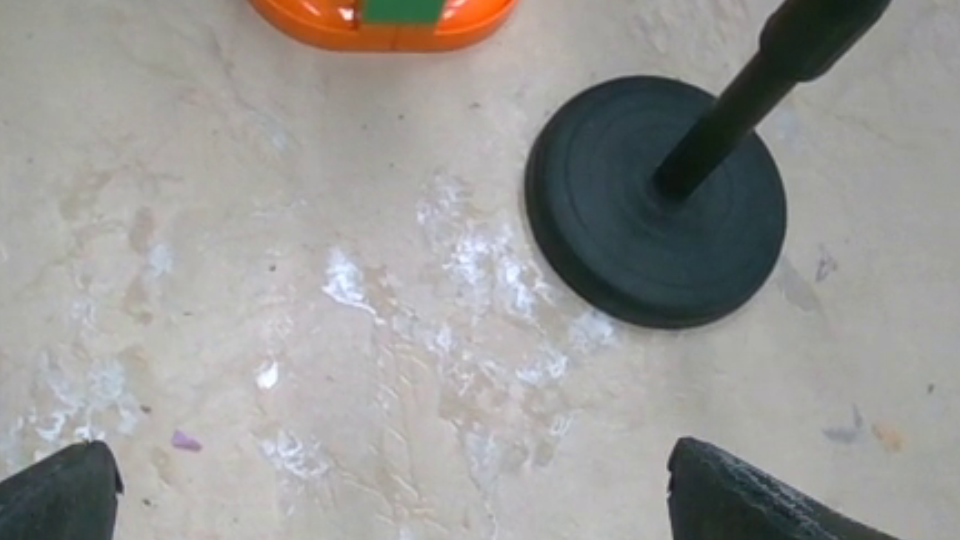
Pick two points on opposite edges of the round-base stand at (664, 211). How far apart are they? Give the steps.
Actual size ≈ 10.7 cm
Edge pixels: (553, 116), (756, 290)
Size in the image = √((756 − 553)² + (290 − 116)²) = 267 px
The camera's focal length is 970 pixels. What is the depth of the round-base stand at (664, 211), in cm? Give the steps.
Depth = focal length × actual size / size in the image = 970 × 10.7 / 267 = 38.9 cm
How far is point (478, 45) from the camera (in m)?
0.413
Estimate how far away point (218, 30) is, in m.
0.395
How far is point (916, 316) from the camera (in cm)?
40.8
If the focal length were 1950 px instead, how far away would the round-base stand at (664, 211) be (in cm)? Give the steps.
Depth = focal length × actual size / size in the image = 1950 × 10.7 / 267 = 78.1 cm
